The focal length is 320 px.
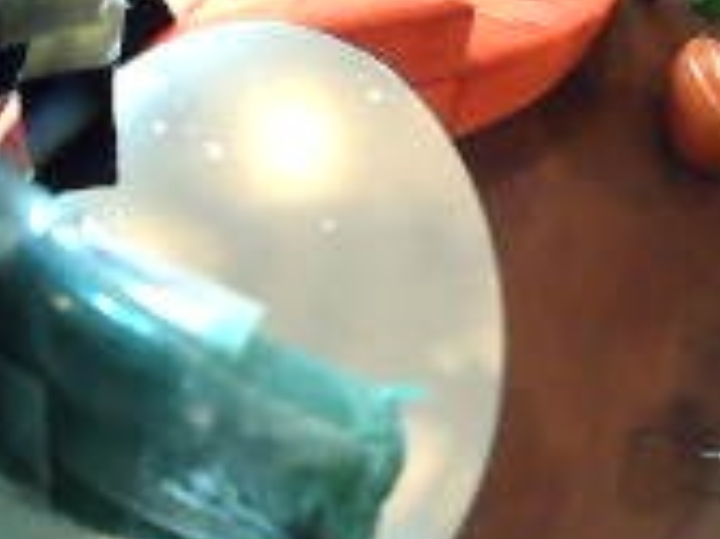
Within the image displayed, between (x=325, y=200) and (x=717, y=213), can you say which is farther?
(x=717, y=213)

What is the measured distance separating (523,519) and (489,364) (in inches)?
40.44

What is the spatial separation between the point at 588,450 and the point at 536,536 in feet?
1.219

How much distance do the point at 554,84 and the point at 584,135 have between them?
0.253 m

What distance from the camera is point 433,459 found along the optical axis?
0.267 m

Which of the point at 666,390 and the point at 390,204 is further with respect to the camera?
the point at 666,390

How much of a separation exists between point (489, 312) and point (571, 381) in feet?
2.984

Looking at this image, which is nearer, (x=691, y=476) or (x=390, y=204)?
(x=390, y=204)

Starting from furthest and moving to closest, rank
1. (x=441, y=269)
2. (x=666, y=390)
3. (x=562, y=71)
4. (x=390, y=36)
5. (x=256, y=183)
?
(x=562, y=71) > (x=666, y=390) > (x=390, y=36) > (x=256, y=183) > (x=441, y=269)

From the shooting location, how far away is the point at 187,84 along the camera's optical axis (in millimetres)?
424

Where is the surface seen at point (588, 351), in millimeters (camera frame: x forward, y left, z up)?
(909, -778, -283)

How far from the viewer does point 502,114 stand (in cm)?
108.8

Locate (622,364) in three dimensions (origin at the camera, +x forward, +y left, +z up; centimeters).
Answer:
(87.0, -92.1, -33.8)

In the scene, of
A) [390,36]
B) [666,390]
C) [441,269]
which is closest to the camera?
[441,269]

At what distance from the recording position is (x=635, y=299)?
35.78 inches

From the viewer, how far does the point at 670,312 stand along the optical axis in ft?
2.842

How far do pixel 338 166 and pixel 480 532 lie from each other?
1189mm

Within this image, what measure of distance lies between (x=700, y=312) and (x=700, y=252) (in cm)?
27.4

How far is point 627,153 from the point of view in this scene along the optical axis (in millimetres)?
1034

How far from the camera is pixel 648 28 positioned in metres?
1.162

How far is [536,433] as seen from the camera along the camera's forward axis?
88.6 centimetres

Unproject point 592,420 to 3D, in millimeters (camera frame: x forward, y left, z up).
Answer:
(851, -782, -529)

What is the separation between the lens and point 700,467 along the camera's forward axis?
68.1 centimetres
